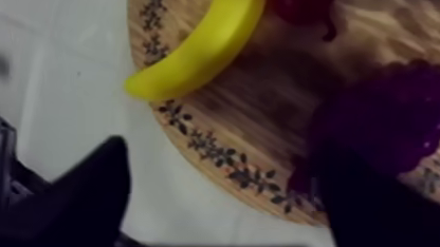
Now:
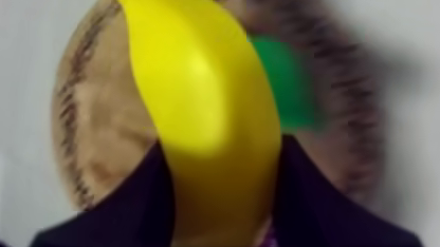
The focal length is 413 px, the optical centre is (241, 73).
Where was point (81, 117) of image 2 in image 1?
out of view
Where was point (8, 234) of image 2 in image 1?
[39, 157]
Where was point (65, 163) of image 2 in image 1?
[140, 39]
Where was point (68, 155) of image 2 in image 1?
[146, 29]
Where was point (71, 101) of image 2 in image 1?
out of view
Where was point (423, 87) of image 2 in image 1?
out of view
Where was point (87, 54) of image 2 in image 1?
out of view
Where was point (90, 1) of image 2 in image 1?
out of view
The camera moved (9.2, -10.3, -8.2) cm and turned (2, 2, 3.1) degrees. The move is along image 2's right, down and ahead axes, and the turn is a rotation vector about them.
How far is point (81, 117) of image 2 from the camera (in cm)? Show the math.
Same point in image 1: out of view, so can't triangulate
Estimated depth ~ 38.0 cm
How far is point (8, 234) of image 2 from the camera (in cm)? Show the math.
Same point in image 1: (39, 157)
Lens distortion: too large to triangulate
Estimated depth ~ 44.5 cm
